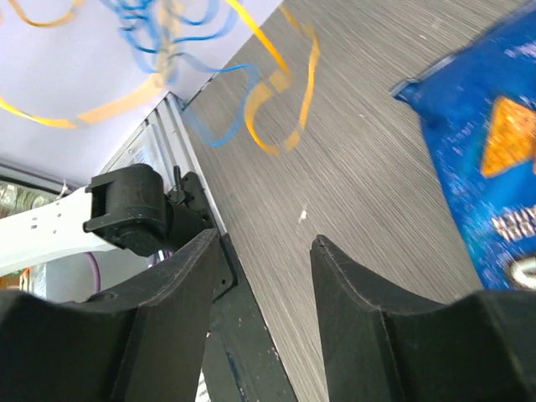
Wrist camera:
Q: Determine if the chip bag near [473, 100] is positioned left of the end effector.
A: no
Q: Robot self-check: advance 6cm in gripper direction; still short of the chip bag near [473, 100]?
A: yes
